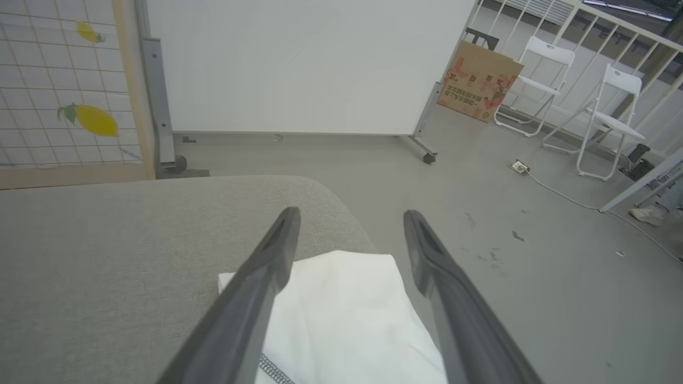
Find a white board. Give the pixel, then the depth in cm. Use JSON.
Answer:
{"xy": [299, 64], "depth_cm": 92.8}

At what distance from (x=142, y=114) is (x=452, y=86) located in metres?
2.129

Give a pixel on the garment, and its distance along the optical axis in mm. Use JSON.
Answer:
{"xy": [341, 314], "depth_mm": 247}

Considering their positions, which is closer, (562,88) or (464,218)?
(464,218)

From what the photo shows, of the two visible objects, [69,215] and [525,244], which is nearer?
[69,215]

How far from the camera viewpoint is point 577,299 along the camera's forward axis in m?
0.898

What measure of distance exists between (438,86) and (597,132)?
2054 millimetres

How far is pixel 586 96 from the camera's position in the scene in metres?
2.279

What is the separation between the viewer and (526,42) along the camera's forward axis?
2.302 metres

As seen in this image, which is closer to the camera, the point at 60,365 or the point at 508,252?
the point at 60,365

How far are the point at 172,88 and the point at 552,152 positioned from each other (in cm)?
251.3

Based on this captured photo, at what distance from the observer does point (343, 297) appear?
10.24 inches

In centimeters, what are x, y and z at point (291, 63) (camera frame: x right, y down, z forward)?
(-17.5, -44.5, 91.2)

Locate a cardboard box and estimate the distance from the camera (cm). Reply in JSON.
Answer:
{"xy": [479, 80], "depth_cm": 204.5}

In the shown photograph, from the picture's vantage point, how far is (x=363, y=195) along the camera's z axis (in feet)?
3.439

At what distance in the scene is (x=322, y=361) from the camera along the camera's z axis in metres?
0.214

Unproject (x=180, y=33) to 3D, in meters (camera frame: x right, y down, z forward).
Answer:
(-0.461, -0.448, 0.730)

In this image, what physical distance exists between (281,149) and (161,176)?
47.4 centimetres

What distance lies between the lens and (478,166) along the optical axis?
4.978 feet

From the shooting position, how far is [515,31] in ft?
7.489
